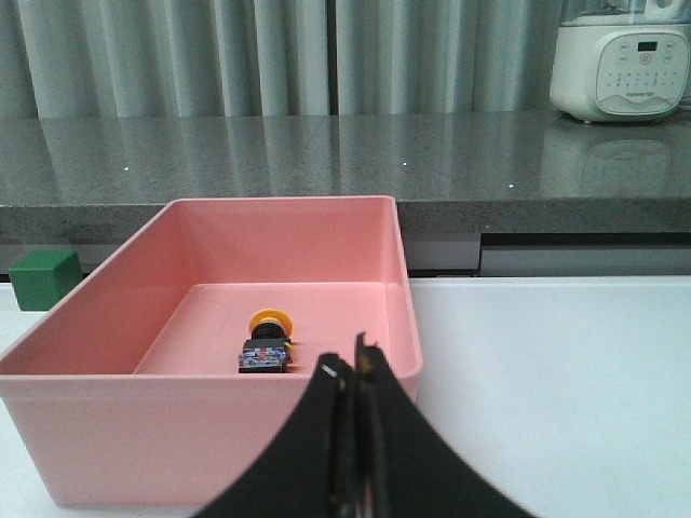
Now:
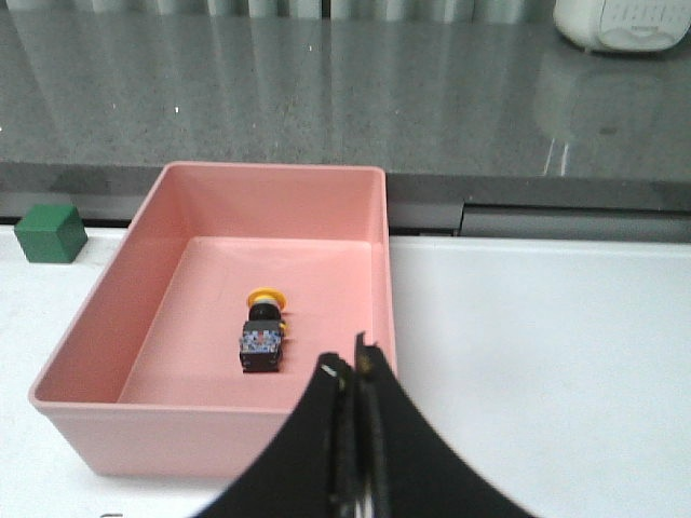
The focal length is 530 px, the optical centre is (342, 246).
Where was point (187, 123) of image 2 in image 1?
[196, 177]
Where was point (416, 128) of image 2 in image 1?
[425, 174]
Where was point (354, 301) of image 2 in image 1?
[369, 330]
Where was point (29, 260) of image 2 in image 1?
[21, 308]
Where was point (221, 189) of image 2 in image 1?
[227, 225]
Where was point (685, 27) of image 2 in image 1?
[679, 92]
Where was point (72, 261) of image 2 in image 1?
hidden
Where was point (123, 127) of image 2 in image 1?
[132, 182]
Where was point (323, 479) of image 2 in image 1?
on the gripper
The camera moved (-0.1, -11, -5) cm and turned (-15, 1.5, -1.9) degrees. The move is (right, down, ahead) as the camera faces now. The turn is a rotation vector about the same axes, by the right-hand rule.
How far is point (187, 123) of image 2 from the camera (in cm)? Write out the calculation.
Match in image 1: (196, 177)
Lens distortion: small
Without the rotation = (196, 177) rotated by (15, -1.5, 1.9) degrees = (174, 21)
Parallax in y = 21 - 123 = -102 px
Pixels from centre = 21 - 246 = -225 px
Depth = (focal length · move down - pixels from centre · move ahead) / parallax = (530 · (-11) - (-225) · (-5)) / (-102) = (-5830 - 1125) / (-102) = -6955 / (-102) = 68.2 cm
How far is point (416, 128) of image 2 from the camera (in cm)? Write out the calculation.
Match in image 1: (425, 174)
Lens distortion: small
Without the rotation = (425, 174) rotated by (15, -1.5, 1.9) degrees = (421, 27)
Parallax in y = 27 - 128 = -101 px
Pixels from centre = 27 - 246 = -219 px
Depth = (focal length · move down - pixels from centre · move ahead) / parallax = (530 · (-11) - (-219) · (-5)) / (-101) = (-5830 - 1095) / (-101) = -6925 / (-101) = 68.6 cm
